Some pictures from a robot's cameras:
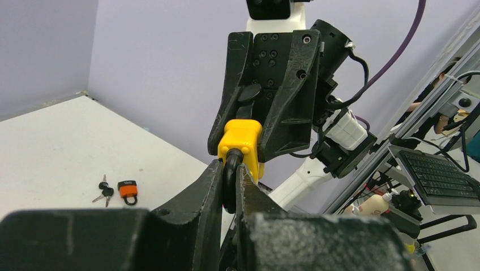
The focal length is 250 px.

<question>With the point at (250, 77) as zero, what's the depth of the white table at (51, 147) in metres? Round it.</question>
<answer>0.45 m.</answer>
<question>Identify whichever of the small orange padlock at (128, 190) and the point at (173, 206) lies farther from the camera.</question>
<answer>The small orange padlock at (128, 190).</answer>
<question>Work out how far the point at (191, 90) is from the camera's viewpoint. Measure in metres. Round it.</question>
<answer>0.85 m.</answer>
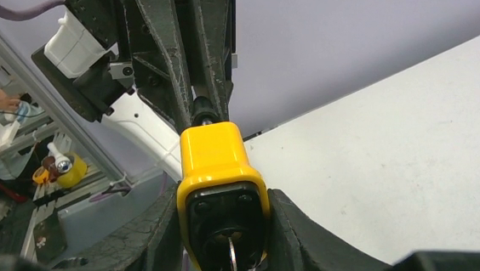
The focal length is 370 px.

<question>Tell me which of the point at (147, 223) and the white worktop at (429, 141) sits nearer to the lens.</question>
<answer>The point at (147, 223).</answer>
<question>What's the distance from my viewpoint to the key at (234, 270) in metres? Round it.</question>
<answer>0.11 m.</answer>
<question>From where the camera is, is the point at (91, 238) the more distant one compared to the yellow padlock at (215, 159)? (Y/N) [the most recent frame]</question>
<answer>Y.</answer>
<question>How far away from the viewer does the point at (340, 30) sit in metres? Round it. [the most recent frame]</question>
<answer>0.80 m.</answer>
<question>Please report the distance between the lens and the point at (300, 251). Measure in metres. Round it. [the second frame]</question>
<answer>0.08 m.</answer>
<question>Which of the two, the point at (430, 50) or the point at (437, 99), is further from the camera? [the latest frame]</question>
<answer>The point at (430, 50).</answer>
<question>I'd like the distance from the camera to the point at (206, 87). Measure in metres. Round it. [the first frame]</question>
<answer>0.83 m.</answer>
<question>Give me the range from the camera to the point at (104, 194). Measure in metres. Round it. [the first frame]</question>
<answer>0.62 m.</answer>
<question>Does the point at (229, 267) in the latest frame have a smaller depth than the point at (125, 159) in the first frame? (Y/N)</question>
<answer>Y.</answer>
